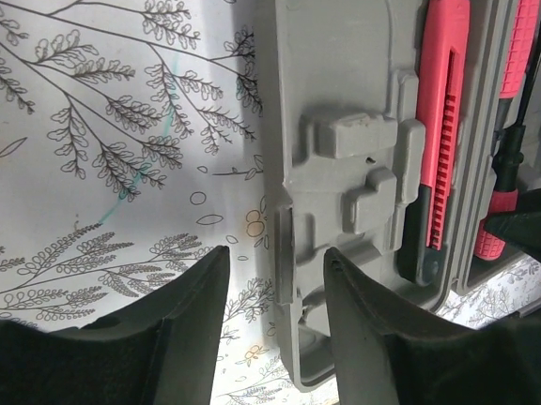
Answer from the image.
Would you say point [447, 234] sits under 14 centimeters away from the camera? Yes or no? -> No
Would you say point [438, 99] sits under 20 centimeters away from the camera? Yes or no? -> Yes
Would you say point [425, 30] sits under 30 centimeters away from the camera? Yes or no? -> Yes
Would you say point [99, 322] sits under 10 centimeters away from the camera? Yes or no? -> Yes
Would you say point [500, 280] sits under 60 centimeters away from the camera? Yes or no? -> Yes
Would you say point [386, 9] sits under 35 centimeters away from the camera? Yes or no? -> Yes
